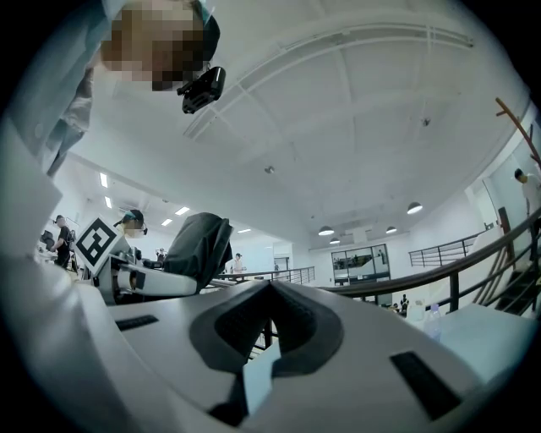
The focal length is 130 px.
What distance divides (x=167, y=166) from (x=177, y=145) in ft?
1.50

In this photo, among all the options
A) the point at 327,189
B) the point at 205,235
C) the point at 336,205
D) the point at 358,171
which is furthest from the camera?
the point at 336,205

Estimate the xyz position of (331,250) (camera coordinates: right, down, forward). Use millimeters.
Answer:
(3156, 1816, 6304)

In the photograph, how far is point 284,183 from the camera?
384.0 centimetres

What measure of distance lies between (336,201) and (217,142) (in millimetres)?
4401

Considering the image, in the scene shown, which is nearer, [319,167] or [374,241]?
[319,167]

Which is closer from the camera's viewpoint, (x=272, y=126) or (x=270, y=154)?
(x=272, y=126)

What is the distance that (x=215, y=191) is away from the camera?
8.225 feet

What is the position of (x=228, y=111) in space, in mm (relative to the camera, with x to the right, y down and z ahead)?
(-784, -1885, 1818)

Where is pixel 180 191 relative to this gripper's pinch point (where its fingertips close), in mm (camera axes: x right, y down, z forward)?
(-1599, -493, 1807)

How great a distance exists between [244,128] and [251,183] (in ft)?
4.69

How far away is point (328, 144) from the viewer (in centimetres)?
254.4

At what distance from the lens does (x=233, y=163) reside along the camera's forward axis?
293.9 cm

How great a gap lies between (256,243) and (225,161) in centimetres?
398.2

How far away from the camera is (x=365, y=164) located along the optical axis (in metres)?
2.93

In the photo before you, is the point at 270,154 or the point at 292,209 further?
the point at 292,209

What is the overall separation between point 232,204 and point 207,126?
1666 millimetres

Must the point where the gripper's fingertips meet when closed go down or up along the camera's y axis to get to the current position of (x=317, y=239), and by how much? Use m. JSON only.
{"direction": "down", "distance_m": 1.184}

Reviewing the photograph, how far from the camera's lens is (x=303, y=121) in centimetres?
208.2

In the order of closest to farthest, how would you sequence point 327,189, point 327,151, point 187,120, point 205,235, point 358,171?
1. point 205,235
2. point 187,120
3. point 327,151
4. point 358,171
5. point 327,189

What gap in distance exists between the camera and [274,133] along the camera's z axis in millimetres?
2334

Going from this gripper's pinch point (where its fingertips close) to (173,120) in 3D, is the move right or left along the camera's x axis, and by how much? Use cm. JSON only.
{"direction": "left", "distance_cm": 170.9}

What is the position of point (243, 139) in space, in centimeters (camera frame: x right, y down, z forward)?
(-62.2, -161.6, 240.1)

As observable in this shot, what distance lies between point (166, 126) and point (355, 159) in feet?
13.97

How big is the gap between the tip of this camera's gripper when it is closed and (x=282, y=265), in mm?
5617

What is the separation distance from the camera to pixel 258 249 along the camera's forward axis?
5643 mm

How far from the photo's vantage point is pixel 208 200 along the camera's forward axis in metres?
2.36
